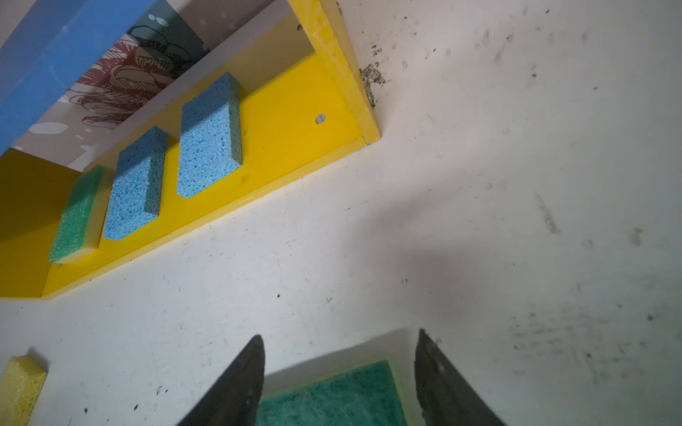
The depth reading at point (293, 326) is 6.8in.
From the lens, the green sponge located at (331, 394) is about 5.6in away.
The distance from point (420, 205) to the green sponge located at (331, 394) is 4.8in.
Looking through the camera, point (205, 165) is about 9.2in away.
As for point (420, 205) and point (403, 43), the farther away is point (403, 43).
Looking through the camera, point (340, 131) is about 7.5in away.
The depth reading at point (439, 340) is 5.2in.
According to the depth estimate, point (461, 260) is 5.5in from the camera.
